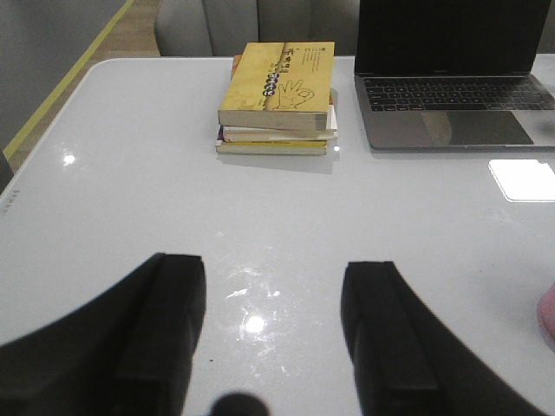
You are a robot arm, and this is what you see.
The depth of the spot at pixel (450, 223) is 48.9cm.
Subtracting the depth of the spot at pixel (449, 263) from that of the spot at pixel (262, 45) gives 25.8cm.
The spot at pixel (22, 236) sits 48.5cm from the camera.
